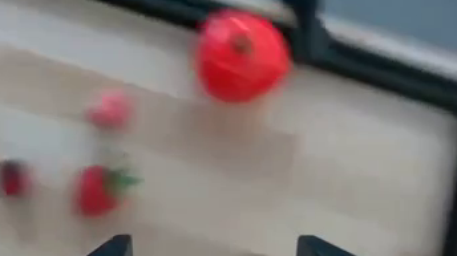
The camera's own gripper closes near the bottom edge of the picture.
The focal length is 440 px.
Measure the sideways offset of the red ball at pixel (241, 55) from the jaws.
a. right 0.022m
b. left 0.022m
Answer: a
What's the along-axis gap between the gripper tips and the red ball at pixel (241, 55)?
a. 0.176m
b. 0.552m
c. 0.311m
d. 0.978m
Answer: a
What's the gripper-frame vertical offset between the gripper's line and the red ball at pixel (241, 55)?
a. down 0.035m
b. up 0.035m
Answer: b
